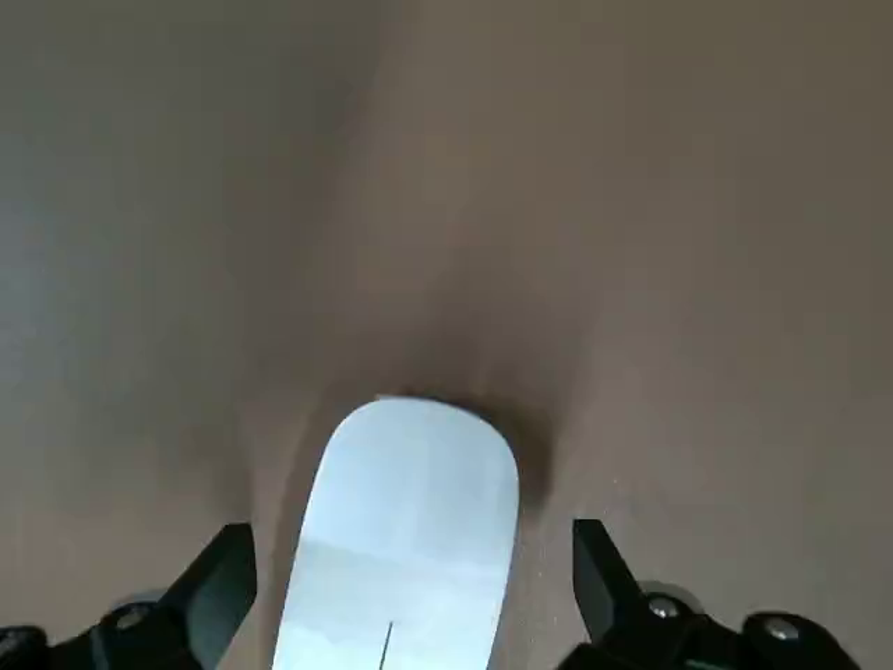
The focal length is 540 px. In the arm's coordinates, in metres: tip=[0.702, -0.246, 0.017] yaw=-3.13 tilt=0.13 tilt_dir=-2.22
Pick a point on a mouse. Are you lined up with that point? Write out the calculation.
Mouse: at (405, 546)
Going straight down, the gripper lands at: (418, 526)
Error right in the picture ≈ -0.004 m
Error up in the picture ≈ -0.003 m
Picture right, in the arm's axes = (cos(yaw), sin(yaw)) = (cos(-3.13), sin(-3.13)) = (-1.000, -0.012)
Picture up, in the arm's axes = (-sin(yaw), cos(yaw)) = (0.012, -1.000)
Move = error right × picture right + error up × picture up = -0.004 × (-1.000, -0.012) + (-0.003) × (0.012, -1.000) = (0.004, 0.003) m
New position = tip + move = (0.702, -0.246) + (0.004, 0.003) = (0.706, -0.243) m
Length of the move = √(0.004² + 0.003²) = 0.005 m
Lined up (within 0.02 m)? 0.005 < 0.02, so yes
